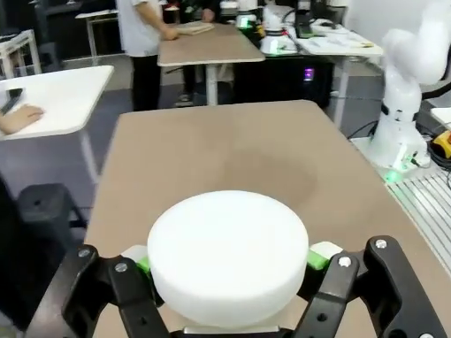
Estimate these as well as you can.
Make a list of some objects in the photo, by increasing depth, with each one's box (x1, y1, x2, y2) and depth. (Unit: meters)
gray plastic stool: [17, 184, 87, 265]; 1.166 m
white table: [297, 27, 384, 128]; 1.978 m
white table: [75, 10, 118, 65]; 4.040 m

